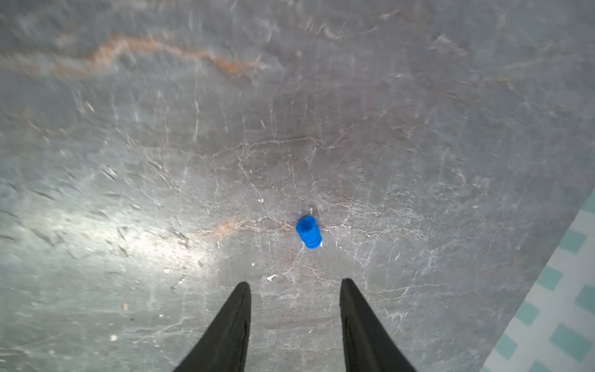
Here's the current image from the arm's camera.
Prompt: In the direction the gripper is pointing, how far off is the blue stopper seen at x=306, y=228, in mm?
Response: 61 millimetres

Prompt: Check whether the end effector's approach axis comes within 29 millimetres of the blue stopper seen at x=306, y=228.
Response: yep

